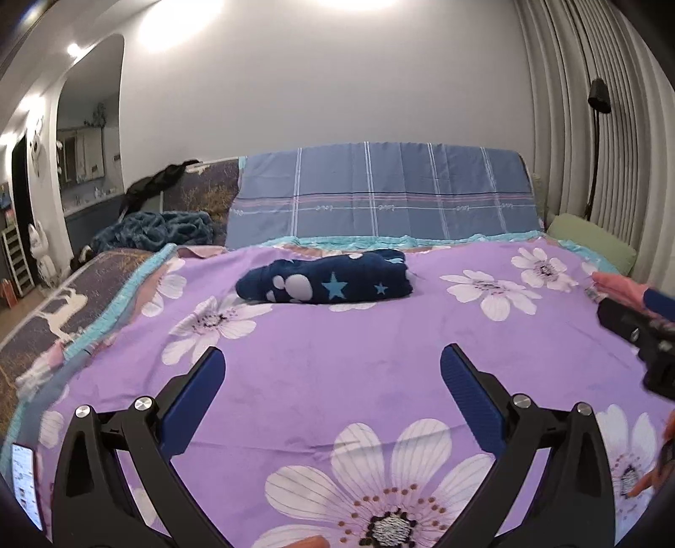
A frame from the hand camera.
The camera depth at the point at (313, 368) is 34.8 cm.
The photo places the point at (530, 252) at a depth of 69.8 cm.
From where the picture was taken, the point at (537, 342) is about 31.7 cm away.
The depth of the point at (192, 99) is 108.3 cm.
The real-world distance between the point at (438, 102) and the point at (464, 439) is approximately 147.3 cm.
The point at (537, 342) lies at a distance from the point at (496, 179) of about 103.9 cm.
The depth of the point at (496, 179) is 104.2 cm.
